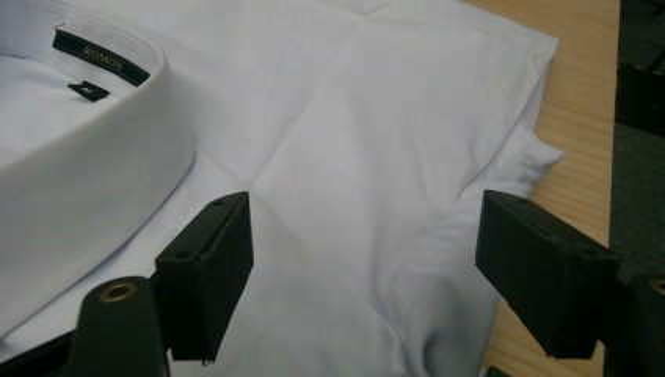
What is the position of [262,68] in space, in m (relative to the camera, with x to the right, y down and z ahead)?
(-0.039, -0.068, 0.194)

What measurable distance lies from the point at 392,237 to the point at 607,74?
0.616 ft

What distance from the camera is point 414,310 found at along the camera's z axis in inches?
4.45

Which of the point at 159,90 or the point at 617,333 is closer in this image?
the point at 617,333

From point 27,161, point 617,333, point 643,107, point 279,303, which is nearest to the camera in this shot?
point 617,333

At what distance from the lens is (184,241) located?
70 mm

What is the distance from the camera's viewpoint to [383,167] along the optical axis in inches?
6.55

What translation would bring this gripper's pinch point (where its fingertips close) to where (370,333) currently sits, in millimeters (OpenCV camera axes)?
(6, 47, 13)

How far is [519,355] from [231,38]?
212mm

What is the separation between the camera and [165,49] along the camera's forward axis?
0.640ft

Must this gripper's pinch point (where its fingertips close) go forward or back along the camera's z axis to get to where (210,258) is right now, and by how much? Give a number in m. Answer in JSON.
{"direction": "back", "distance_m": 0.045}

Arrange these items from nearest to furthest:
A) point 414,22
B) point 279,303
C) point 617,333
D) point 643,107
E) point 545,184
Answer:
point 617,333 → point 279,303 → point 545,184 → point 414,22 → point 643,107

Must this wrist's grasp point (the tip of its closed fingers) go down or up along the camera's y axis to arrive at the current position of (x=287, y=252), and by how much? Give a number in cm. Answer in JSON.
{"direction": "down", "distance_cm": 2.0}

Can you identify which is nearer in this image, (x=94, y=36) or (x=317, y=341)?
(x=317, y=341)

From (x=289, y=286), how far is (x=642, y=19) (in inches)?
80.35

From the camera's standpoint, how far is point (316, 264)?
13.9cm

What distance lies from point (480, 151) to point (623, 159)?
118.9cm

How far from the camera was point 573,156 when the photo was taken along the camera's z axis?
0.177 metres

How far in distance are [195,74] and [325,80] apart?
72 millimetres

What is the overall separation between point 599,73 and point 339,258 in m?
0.209

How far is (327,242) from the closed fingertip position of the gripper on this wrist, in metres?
0.038

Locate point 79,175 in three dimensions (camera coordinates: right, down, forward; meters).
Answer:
(-0.086, -0.004, 0.115)

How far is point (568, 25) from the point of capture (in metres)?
0.241

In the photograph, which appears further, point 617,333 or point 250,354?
point 250,354

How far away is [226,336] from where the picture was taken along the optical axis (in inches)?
4.84

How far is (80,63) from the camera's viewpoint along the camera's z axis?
0.177 m

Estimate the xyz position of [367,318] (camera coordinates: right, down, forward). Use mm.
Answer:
(14, 49, 129)
